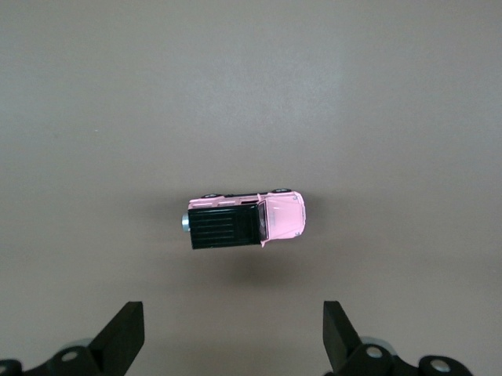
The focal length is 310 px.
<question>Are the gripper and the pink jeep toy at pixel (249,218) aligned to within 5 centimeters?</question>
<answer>yes</answer>
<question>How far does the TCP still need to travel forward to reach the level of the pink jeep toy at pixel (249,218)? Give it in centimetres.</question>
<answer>14.7</answer>
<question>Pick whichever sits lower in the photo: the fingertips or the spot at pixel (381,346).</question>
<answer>the spot at pixel (381,346)</answer>
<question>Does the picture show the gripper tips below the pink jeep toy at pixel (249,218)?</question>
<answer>yes</answer>
